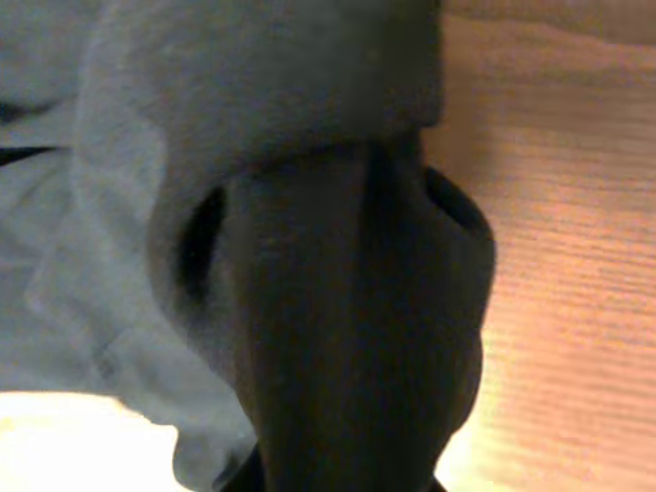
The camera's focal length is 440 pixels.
* **farther from lens, the point at 168,92 or the point at 29,107:** the point at 29,107
* **viewer distance to the point at 142,383:** 8.3 inches
* **true distance the point at 29,107 to the point at 127,60:** 2.2 inches
* **the point at 127,60 range from camera:** 6.5 inches
* **the point at 548,289 z distance from camera:** 6.4 inches
* **d(the point at 168,92, the point at 142,383):** 5.3 inches
* **line length the point at 548,289 to the point at 69,197:** 7.9 inches
* **the point at 69,197 depth (from camera):** 7.6 inches
